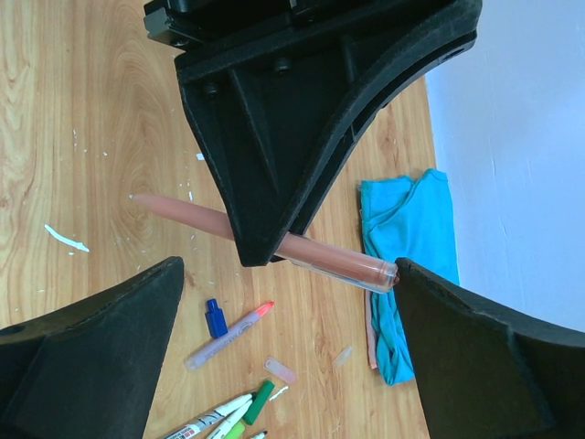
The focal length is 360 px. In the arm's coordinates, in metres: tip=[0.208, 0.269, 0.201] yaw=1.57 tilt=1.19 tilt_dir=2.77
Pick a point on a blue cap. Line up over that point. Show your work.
Blue cap: pixel (214, 315)
Spot straight below the gripper: (273, 264)
Offset right in the picture ≈ 0.074 m (measured in the arm's xy plane; from this camera angle, the point appears left of the landing spot)
Offset up in the picture ≈ -0.037 m
Picture right, in the arm's axes = (cos(yaw), sin(yaw)) = (cos(1.57), sin(1.57)) = (0.001, 1.000)
Picture up, in the arm's axes = (-sin(yaw), cos(yaw)) = (-1.000, 0.001)
Move = offset right × picture right + offset up × picture up = 0.074 × (0.001, 1.000) + (-0.037) × (-1.000, 0.001) = (0.037, 0.074) m
Goal = tip + move = (0.208, 0.269) + (0.037, 0.074) = (0.245, 0.343) m
Length of the move = √(0.037² + 0.074²) = 0.083 m
Lined up already (within 0.02 m)? 0.083 ≥ 0.02, so no
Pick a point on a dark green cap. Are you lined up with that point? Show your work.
Dark green cap: pixel (250, 416)
Spot straight below the gripper: (273, 264)
Offset right in the picture ≈ 0.117 m (measured in the arm's xy plane; from this camera angle, the point appears left of the landing spot)
Offset up in the picture ≈ -0.131 m
Picture right, in the arm's axes = (cos(yaw), sin(yaw)) = (cos(1.57), sin(1.57)) = (0.001, 1.000)
Picture up, in the arm's axes = (-sin(yaw), cos(yaw)) = (-1.000, 0.001)
Move = offset right × picture right + offset up × picture up = 0.117 × (0.001, 1.000) + (-0.131) × (-1.000, 0.001) = (0.131, 0.117) m
Goal = tip + move = (0.208, 0.269) + (0.131, 0.117) = (0.339, 0.386) m
Length of the move = √(0.131² + 0.117²) = 0.176 m
Lined up (within 0.02 m)? 0.176 ≥ 0.02, so no
